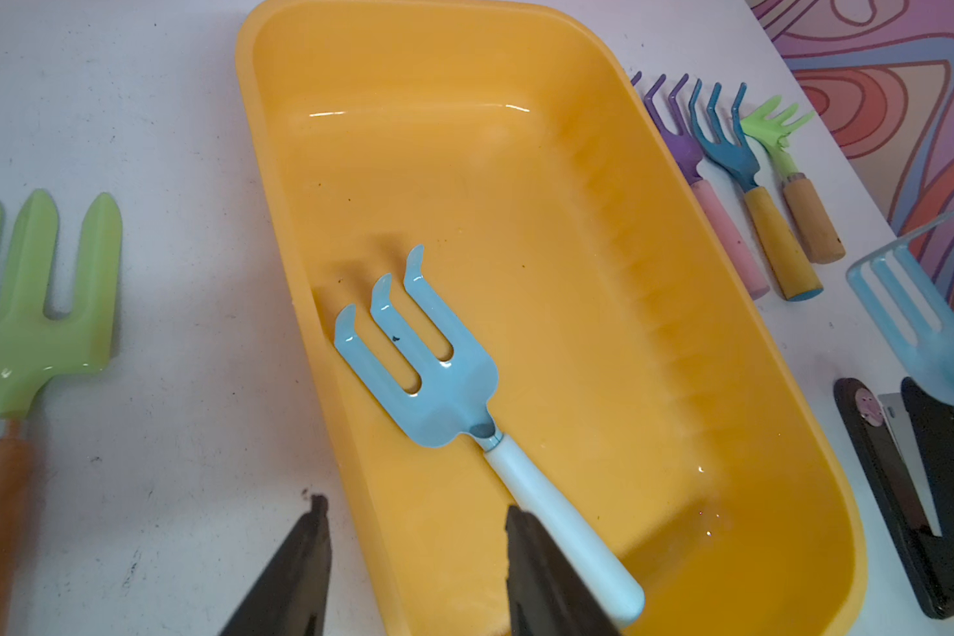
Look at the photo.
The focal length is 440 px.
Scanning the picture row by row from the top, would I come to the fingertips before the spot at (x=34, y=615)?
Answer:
yes
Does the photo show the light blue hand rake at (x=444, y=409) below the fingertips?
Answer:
no
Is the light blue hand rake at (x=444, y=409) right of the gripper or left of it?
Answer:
right
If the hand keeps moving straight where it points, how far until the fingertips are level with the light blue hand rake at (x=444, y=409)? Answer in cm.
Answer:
12.1
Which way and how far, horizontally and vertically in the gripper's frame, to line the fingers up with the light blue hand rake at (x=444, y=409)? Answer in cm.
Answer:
right: 1.7, then down: 7.2
